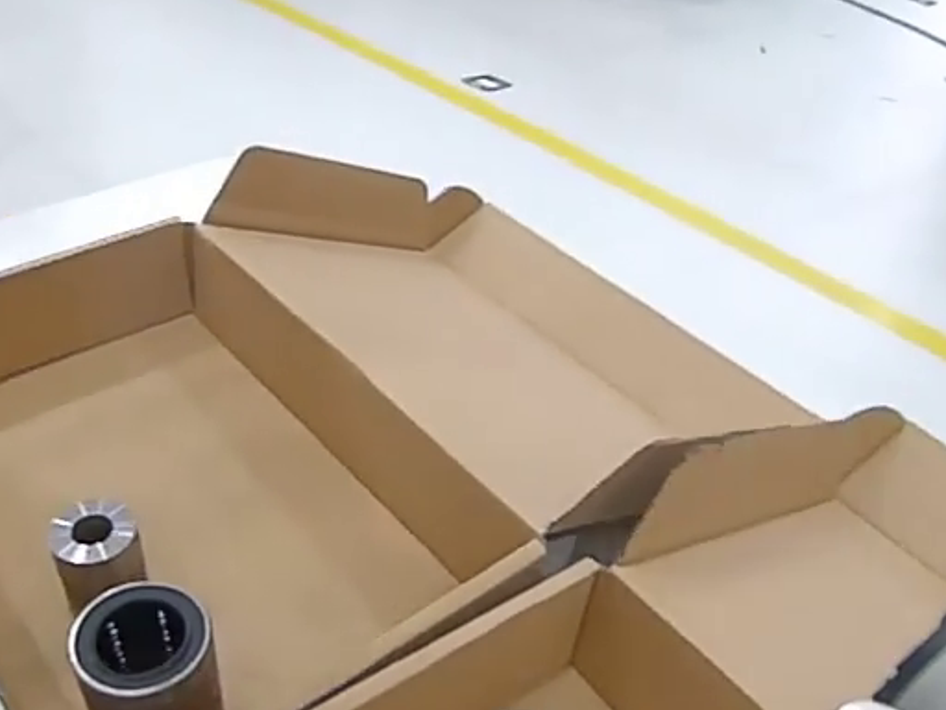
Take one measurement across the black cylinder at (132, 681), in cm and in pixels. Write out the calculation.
Real size ≈ 4.7 cm
Edge pixels: (84, 699), (214, 652)
Apparent size = √((214 − 84)² + (699 − 652)²) = 138 px
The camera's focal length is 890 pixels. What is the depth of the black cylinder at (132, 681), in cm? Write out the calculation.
Distance from the camera = focal length × real size / apparent size = 890 × 4.7 / 138 = 30.3 cm
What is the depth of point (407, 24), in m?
2.707
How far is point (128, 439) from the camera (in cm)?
49.0
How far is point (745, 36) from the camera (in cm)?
281.7
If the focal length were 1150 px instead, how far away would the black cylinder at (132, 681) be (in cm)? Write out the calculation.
Distance from the camera = focal length × real size / apparent size = 1150 × 4.7 / 138 = 39.2 cm
